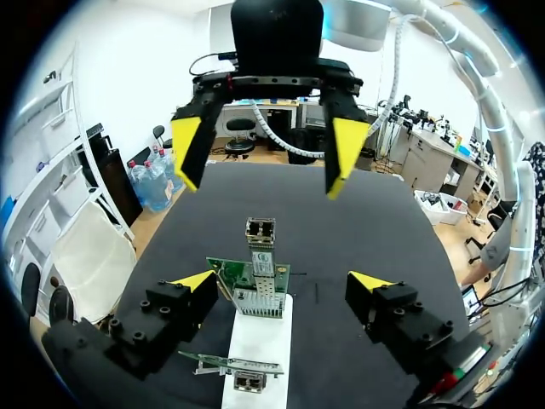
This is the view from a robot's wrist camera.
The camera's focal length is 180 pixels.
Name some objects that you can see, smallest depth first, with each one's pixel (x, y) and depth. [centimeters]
1. green circuit board: [232, 274], 14.2 cm
2. white plastic bin: [434, 216], 130.0 cm
3. clear water bottle: [136, 173], 130.9 cm
4. clear water bottle: [158, 189], 139.6 cm
5. clear water bottle: [164, 160], 145.8 cm
6. black office chair: [157, 131], 167.2 cm
7. black office chair: [238, 146], 205.4 cm

